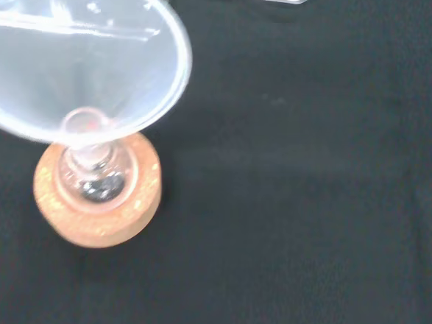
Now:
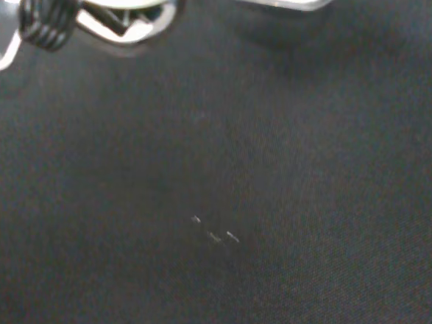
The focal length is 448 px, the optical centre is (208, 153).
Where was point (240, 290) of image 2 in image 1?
[291, 119]
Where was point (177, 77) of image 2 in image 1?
[242, 35]
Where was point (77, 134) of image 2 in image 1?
[200, 63]
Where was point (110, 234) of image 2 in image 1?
[227, 103]
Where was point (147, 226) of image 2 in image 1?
[243, 98]
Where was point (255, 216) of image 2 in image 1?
[291, 90]
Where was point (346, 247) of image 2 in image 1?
[333, 99]
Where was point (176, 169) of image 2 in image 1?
[251, 74]
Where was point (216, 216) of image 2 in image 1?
[274, 92]
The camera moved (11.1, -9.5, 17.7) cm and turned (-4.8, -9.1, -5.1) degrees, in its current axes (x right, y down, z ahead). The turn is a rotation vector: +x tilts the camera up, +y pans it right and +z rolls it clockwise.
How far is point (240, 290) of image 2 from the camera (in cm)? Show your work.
Match in image 1: (291, 119)
Lens distortion: small
Without the rotation = (291, 119) rotated by (4.8, 9.1, 5.1) degrees = (373, 90)
Shift in y = 90 − 290 = -200 px
Pixels from centre = 90 − 153 = -63 px
Depth = (focal length × move down − pixels from centre × move ahead) ÷ shift = (448 × (-9.5) − (-63) × 17.7) ÷ (-200) = (-4256 − (-1115.1)) ÷ (-200) = -3140.9 ÷ (-200) = 15.7 cm
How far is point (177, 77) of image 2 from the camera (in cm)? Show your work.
Match in image 1: (242, 35)
Lens distortion: small
Without the rotation = (242, 35) rotated by (4.8, 9.1, 5.1) degrees = (330, -3)
Shift in x = 330 − 177 = 153 px
Pixels from centre = 330 − 208 = 122 px
Depth = (focal length × move right − pixels from centre × move ahead) ÷ shift = (448 × 11.1 − 122 × 17.7) ÷ 153 = (4972.8 − 2159.4) ÷ 153 = 2813.4 ÷ 153 = 18.4 cm
